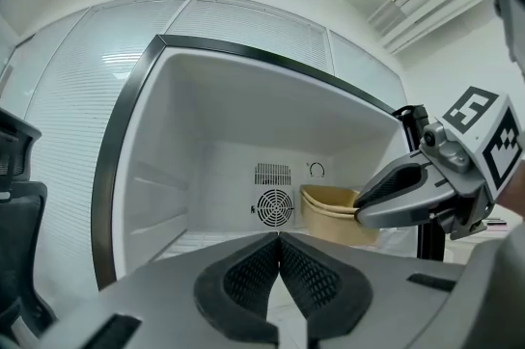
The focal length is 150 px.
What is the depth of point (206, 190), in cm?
27.3
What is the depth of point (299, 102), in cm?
18.9
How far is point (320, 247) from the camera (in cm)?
8.1
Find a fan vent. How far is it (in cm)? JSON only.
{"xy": [275, 206], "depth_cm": 31.4}
